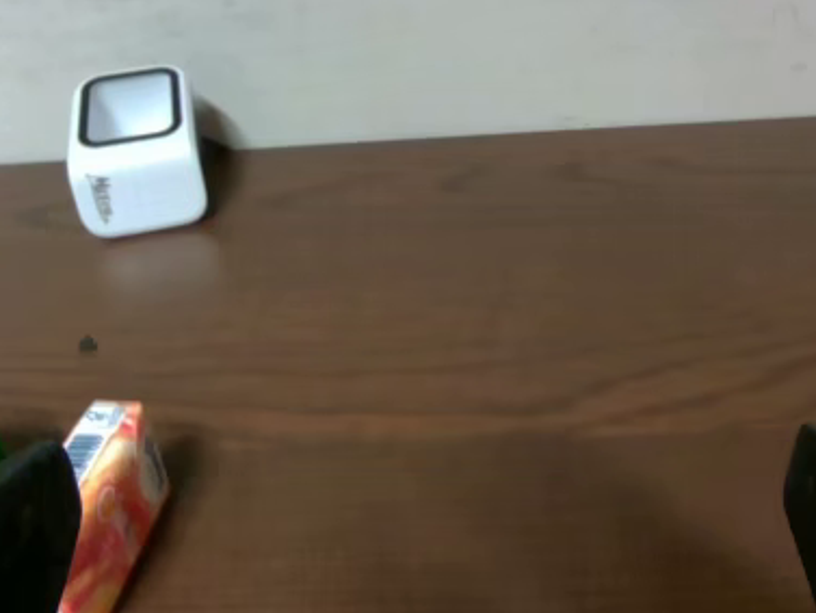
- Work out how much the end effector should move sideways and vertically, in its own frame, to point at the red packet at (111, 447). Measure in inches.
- Move the gripper 4.5 in left and 4.1 in down.
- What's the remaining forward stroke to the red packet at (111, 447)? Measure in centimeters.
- It's 12.9 cm.
